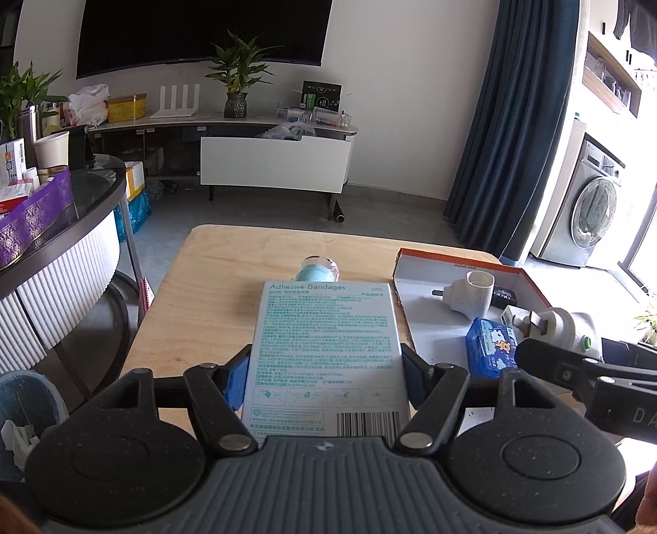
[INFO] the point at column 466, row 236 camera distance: 145.8 cm
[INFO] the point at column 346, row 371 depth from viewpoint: 12.2 cm
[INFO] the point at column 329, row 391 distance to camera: 11.6 cm
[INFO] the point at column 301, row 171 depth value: 115.6 cm
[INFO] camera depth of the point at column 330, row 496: 4.5 cm
